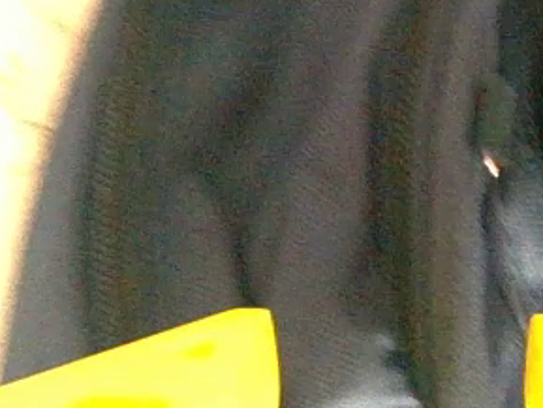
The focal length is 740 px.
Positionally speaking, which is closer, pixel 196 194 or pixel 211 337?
pixel 211 337

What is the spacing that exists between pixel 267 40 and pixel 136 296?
0.220 ft

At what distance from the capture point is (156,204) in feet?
0.592

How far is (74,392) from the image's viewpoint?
7.7 cm

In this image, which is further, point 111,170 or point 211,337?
point 111,170

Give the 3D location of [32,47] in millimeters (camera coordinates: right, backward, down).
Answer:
(-56, -183, -37)

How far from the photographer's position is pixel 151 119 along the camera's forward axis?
0.182 meters

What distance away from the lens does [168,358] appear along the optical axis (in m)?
0.082

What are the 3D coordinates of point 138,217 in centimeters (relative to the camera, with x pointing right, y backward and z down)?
(-3.0, -18.0, 0.3)

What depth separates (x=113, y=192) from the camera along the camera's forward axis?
18.0 cm

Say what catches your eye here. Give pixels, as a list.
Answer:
- backpack (361,14)

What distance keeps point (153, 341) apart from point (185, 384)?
0.012 m

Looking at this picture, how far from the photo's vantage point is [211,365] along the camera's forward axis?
80 millimetres

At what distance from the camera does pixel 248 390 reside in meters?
0.086

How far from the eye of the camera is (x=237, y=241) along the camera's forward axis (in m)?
0.178

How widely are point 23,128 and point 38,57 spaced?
1.7 centimetres
